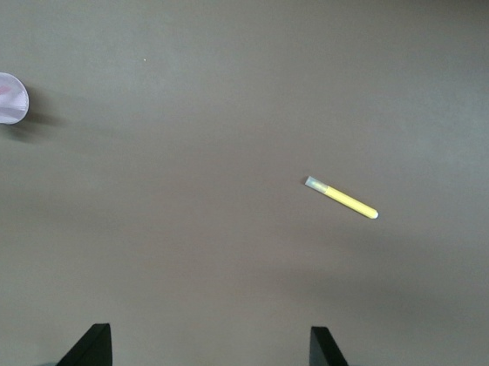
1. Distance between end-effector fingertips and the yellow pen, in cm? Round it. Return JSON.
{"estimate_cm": 44}
